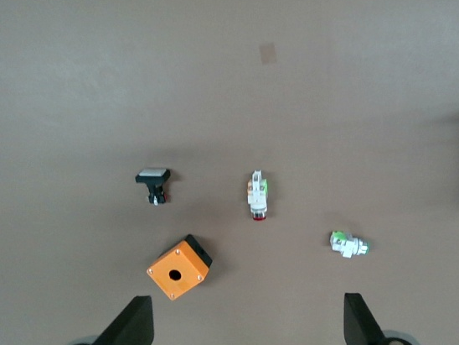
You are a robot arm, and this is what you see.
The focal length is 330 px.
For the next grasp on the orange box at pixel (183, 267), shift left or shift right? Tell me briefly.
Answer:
Left for the orange box at pixel (183, 267).
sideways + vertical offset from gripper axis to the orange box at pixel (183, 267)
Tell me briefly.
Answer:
You'd move 5.4 inches left and 4.7 inches down.
